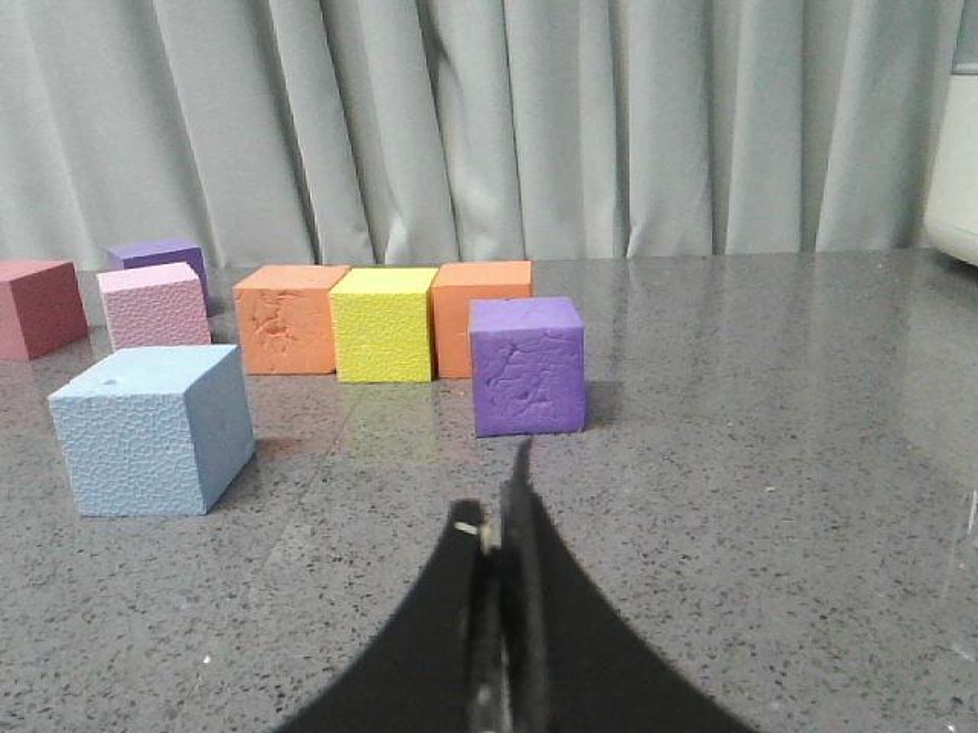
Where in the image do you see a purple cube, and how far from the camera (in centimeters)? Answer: column 527, row 365, 38.2 centimeters
